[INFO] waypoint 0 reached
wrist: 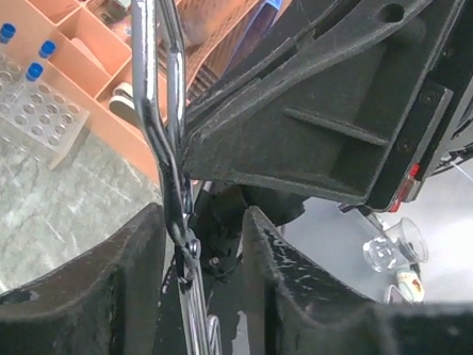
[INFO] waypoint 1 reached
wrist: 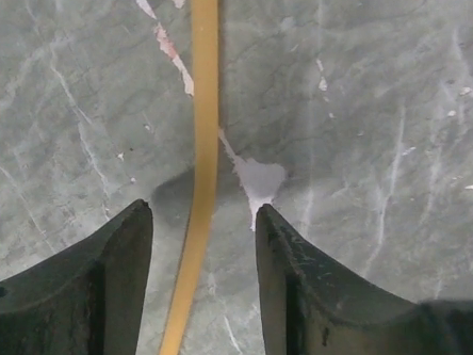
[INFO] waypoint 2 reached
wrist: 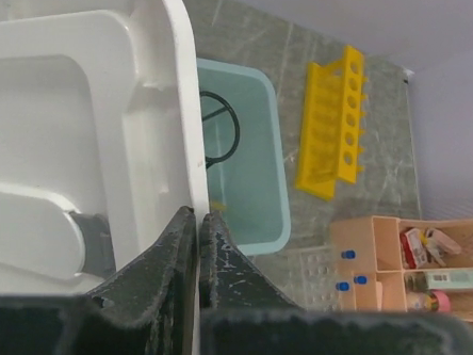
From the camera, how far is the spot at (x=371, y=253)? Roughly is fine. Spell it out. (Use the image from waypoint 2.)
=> twenty-seven inches
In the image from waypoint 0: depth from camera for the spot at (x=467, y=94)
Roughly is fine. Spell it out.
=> seven inches
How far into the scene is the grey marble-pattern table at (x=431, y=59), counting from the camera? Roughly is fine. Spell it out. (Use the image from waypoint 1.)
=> six inches
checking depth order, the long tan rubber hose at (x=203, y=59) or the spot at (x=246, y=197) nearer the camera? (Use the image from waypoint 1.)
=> the long tan rubber hose at (x=203, y=59)
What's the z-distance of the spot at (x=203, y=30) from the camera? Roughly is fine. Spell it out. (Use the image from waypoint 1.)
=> five inches
